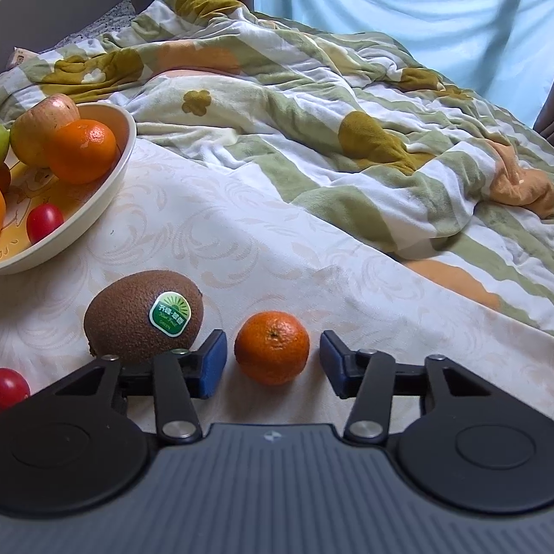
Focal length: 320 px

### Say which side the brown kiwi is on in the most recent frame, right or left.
left

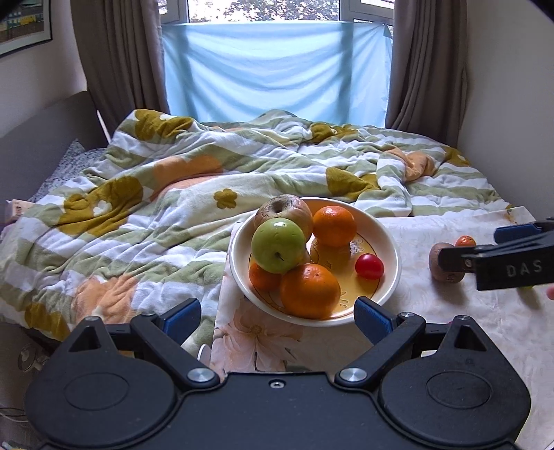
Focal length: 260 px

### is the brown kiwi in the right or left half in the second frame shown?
right

